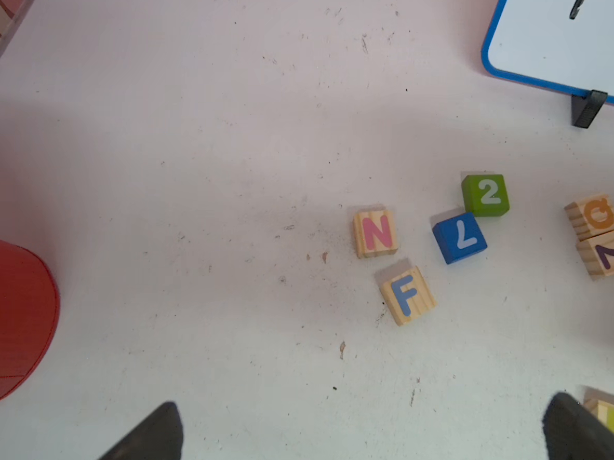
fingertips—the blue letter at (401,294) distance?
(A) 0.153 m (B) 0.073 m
A
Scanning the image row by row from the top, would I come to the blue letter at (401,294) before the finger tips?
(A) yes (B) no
A
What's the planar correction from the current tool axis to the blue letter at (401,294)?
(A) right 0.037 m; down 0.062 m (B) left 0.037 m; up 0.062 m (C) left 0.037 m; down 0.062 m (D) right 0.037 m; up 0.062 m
A
